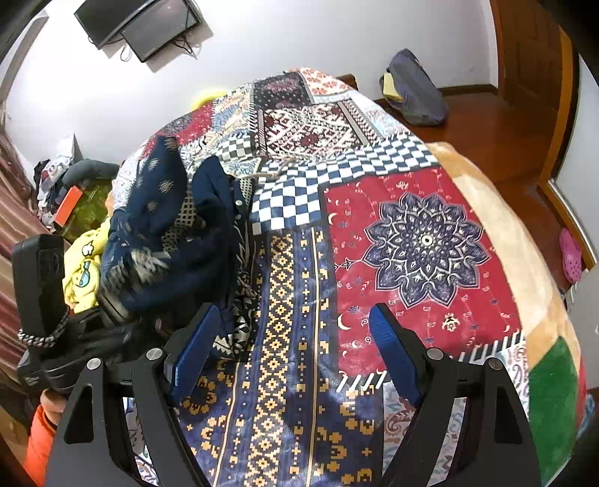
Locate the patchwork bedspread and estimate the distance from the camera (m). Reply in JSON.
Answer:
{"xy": [423, 240], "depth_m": 0.185}

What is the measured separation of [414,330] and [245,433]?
0.522 ft

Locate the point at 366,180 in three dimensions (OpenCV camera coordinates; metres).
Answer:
(0.087, -0.081, 0.255)

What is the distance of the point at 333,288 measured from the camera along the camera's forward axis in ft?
0.66

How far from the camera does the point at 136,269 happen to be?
14.0 cm

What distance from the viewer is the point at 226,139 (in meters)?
0.42

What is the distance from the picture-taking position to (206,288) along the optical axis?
7.05 inches

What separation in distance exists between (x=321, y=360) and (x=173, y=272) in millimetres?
134

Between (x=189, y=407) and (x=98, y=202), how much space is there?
5.478 ft

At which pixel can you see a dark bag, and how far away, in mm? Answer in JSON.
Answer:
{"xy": [416, 90], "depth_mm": 912}

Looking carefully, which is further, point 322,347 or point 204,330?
point 322,347

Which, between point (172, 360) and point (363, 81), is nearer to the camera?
point (172, 360)

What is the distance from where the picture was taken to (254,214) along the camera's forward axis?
0.27m

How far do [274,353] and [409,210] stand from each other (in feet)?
0.61

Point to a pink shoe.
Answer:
[571, 255]

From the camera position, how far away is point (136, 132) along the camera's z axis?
1121 millimetres

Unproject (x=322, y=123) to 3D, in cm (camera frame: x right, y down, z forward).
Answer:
(5.9, -25.2, 41.4)

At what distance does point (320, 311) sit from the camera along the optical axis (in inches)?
7.57

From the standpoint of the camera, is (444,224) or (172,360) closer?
(172,360)

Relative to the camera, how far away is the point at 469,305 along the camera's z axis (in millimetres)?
137

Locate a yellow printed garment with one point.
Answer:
(84,270)
